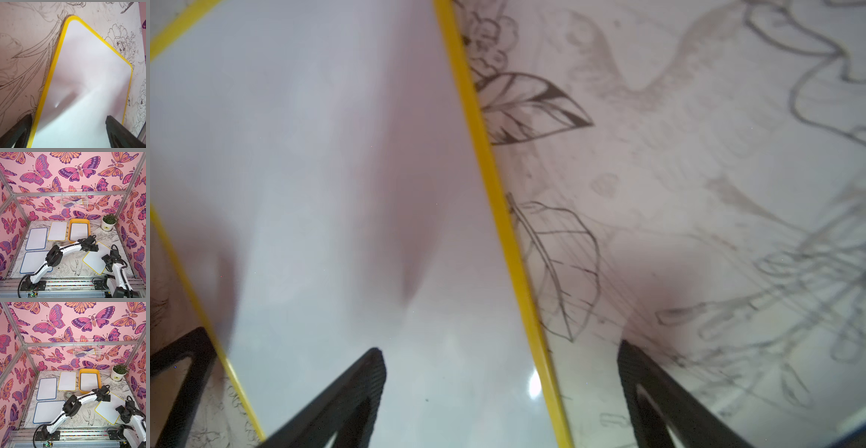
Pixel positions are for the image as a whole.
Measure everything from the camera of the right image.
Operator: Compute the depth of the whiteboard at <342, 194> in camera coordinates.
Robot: 11.5 cm
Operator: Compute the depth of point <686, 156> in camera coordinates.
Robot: 7.8 cm
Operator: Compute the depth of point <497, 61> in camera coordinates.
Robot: 8.6 cm
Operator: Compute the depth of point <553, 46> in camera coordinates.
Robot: 8.1 cm
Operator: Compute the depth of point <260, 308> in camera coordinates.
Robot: 15.0 cm
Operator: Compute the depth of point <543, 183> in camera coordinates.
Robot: 9.1 cm
